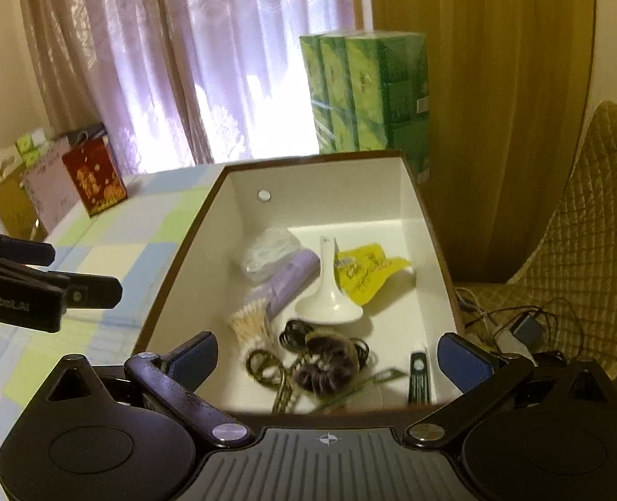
Give the depth of the lilac tube at pixel (x=291, y=281) relative to the camera.
Answer:
Roughly 0.40m from the viewpoint.
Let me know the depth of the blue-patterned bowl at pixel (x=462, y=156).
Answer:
This image doesn't seem to have a blue-patterned bowl in it.
Find a white ceramic soup spoon and give the pixel.
Answer:
(x=329, y=299)
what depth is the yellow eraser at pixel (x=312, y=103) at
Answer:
I don't see the yellow eraser anywhere in the frame.
